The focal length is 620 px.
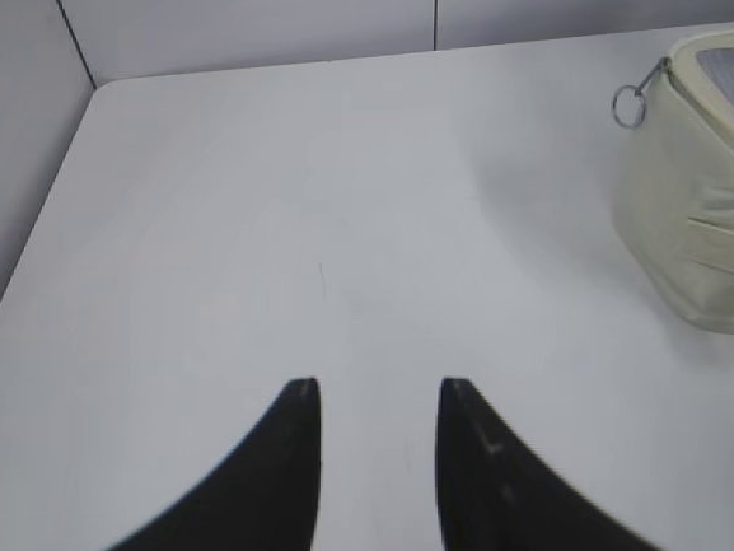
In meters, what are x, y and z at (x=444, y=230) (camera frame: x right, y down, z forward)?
(0.063, -0.036, 0.506)

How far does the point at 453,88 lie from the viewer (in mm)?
648

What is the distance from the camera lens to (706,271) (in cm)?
39.2

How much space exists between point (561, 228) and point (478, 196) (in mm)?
74

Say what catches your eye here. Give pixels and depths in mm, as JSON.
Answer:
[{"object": "bag", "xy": [706, 211], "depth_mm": 368}]

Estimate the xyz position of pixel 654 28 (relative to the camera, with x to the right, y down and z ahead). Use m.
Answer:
(0.339, -0.291, 0.737)

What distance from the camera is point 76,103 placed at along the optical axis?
66.9 centimetres

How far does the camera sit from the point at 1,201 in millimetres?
525

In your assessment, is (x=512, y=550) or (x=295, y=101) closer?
(x=512, y=550)

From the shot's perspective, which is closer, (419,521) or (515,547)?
(515,547)

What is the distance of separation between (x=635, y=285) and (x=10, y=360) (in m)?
0.447

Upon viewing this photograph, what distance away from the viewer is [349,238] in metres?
0.505

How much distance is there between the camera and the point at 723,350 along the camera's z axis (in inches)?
16.46

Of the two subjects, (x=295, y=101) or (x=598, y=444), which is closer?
(x=598, y=444)

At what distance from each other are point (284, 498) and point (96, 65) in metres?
0.725

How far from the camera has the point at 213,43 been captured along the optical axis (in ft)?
2.258

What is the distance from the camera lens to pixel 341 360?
427 millimetres

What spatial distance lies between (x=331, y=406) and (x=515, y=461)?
325 mm
